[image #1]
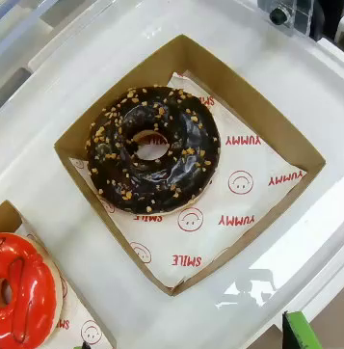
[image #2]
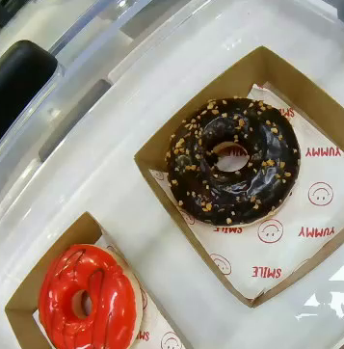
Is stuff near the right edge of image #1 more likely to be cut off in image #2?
yes
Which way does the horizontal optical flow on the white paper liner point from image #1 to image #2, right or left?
right
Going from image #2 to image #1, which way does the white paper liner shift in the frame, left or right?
left
